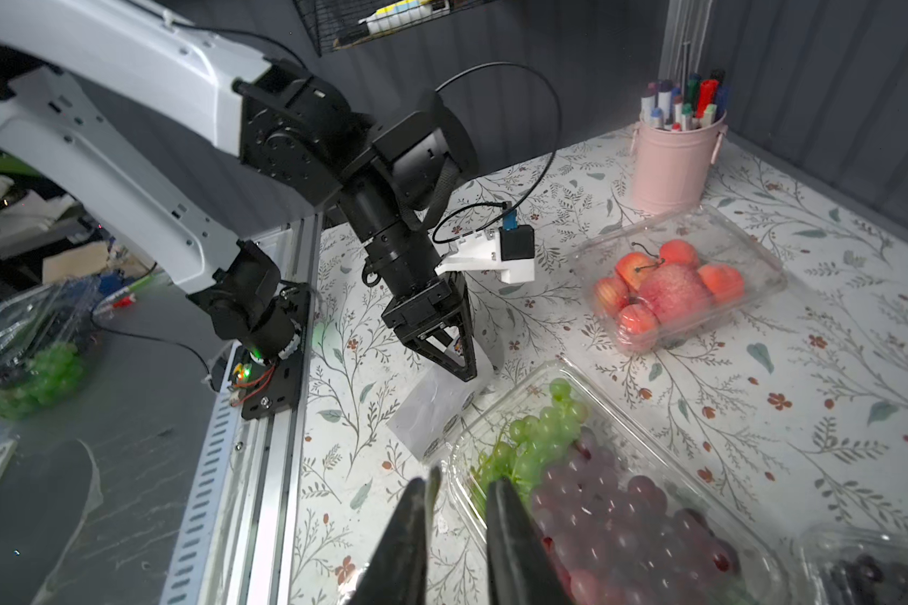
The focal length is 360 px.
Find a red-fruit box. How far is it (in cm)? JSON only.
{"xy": [691, 268], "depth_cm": 40.0}
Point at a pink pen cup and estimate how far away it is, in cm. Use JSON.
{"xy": [677, 158], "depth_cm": 45.5}
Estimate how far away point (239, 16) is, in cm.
53.2
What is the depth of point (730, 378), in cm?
35.2
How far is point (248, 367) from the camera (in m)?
0.483
